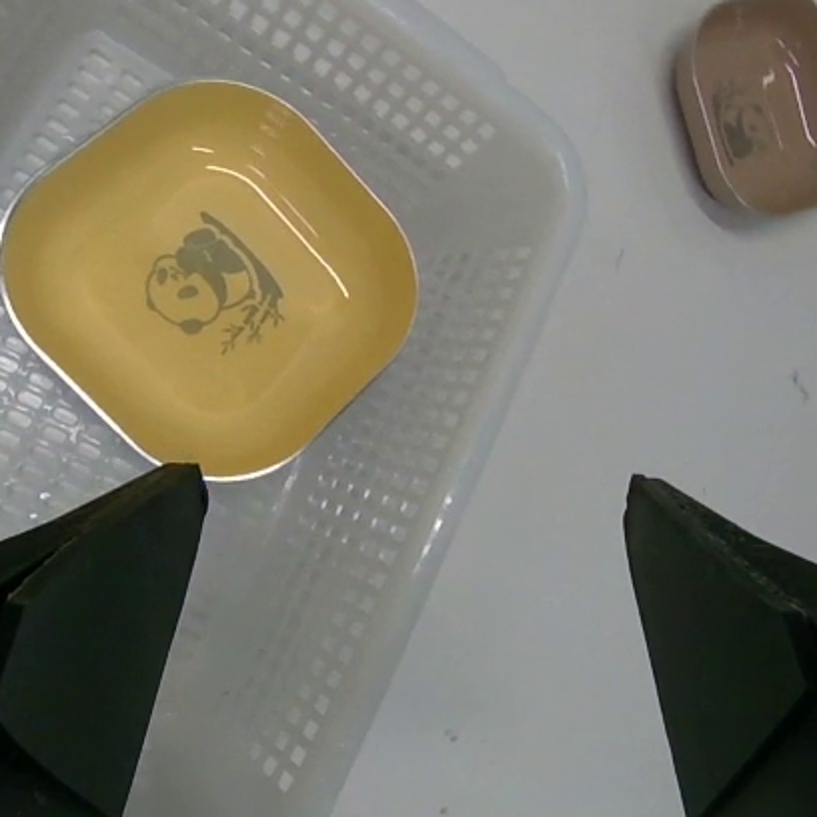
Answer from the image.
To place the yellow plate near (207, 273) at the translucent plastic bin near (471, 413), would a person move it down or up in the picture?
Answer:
down
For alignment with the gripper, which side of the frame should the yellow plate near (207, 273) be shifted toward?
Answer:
right
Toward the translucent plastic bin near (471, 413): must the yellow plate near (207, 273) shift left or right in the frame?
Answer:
right
